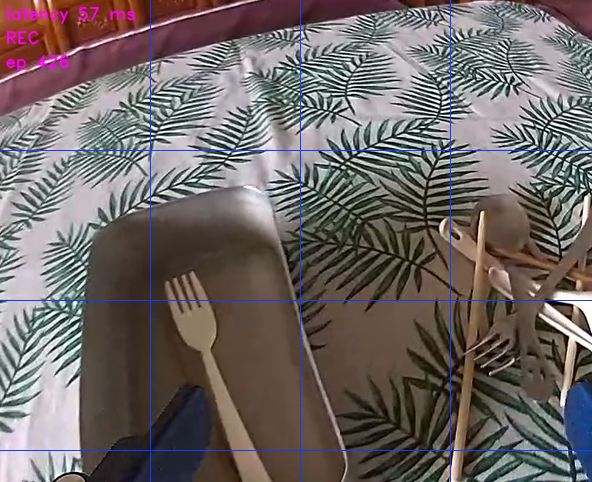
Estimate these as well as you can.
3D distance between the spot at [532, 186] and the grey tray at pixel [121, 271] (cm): 31.9
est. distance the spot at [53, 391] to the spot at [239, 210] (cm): 17.6
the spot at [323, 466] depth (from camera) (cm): 22.6
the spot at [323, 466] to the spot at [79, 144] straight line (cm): 43.6
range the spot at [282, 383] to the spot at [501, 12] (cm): 67.0
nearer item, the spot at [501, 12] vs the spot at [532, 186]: spot at [532, 186]
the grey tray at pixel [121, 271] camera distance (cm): 30.7
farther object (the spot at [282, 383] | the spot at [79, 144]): spot at [79, 144]
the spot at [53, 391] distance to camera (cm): 27.9
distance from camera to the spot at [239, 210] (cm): 30.8
